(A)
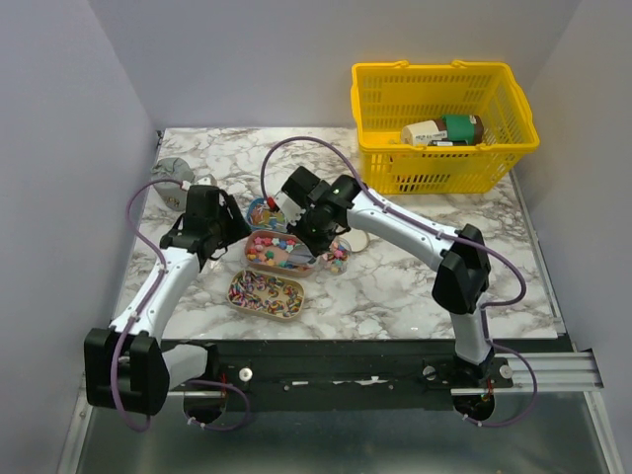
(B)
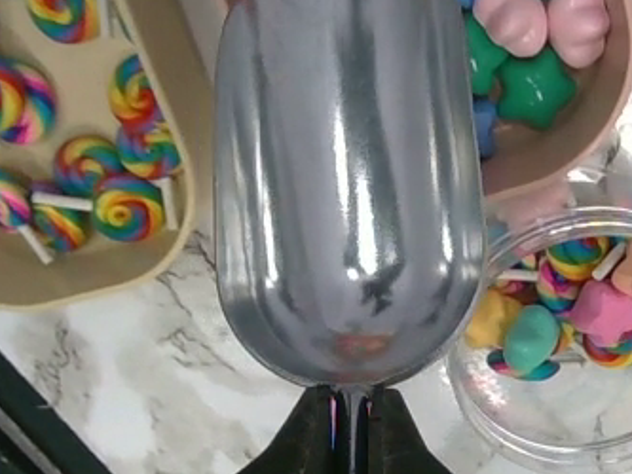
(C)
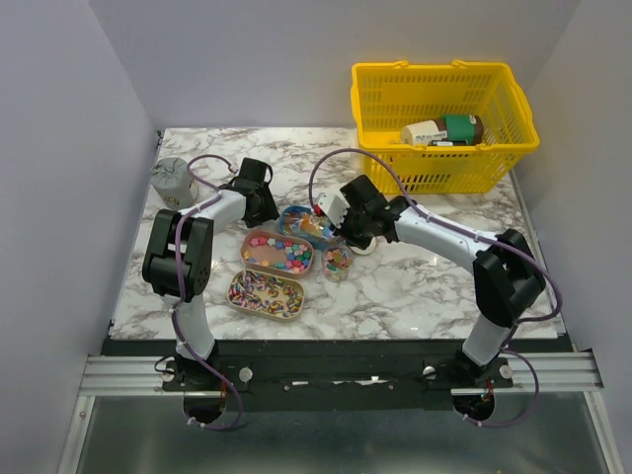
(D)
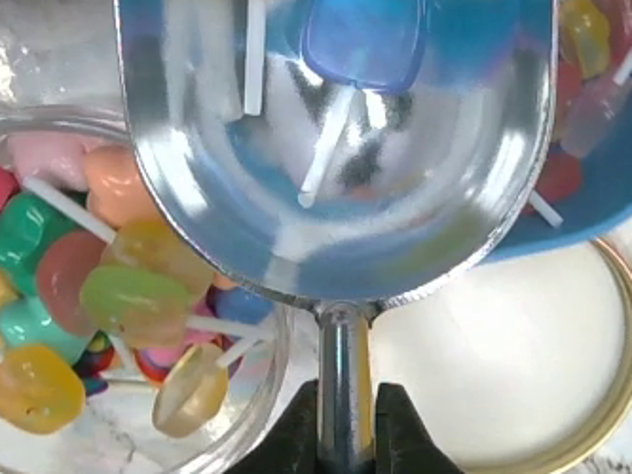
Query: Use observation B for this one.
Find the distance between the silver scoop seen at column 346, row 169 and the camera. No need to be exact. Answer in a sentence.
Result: It's 126 millimeters away.
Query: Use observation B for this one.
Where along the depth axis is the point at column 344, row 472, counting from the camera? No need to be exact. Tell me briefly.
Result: Roughly 99 millimeters from the viewpoint.
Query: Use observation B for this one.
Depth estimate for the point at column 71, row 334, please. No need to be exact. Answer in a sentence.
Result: It's 302 millimeters away.
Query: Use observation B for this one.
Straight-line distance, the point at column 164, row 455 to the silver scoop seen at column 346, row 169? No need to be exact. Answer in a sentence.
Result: My estimate is 231 millimeters.
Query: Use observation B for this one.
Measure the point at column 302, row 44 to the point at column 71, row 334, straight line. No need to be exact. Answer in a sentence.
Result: The distance is about 210 millimeters.
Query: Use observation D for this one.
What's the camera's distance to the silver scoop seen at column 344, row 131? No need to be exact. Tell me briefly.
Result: Roughly 109 millimeters.
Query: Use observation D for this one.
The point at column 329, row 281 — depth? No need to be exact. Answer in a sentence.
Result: I'd say 110 millimeters.
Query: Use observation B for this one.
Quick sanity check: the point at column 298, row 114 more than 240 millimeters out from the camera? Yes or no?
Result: no
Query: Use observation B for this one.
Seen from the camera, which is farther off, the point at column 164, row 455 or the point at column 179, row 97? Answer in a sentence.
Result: The point at column 164, row 455 is more distant.
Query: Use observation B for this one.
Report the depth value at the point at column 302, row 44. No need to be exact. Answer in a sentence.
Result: I'd estimate 128 millimeters.
